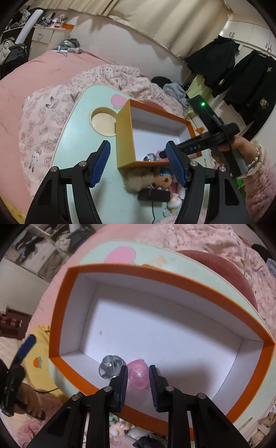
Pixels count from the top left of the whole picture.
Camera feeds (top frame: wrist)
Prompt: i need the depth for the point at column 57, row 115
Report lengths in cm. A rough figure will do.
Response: Approx. 25 centimetres.

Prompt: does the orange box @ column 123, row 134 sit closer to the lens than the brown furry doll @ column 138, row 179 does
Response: No.

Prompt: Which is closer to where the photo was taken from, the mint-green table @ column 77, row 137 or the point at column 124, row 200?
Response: The point at column 124, row 200.

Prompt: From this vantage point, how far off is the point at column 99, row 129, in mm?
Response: Approx. 255 millimetres.

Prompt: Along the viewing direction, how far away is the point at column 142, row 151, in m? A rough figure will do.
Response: Approx. 0.26 metres.

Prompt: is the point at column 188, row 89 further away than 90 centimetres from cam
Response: Yes.

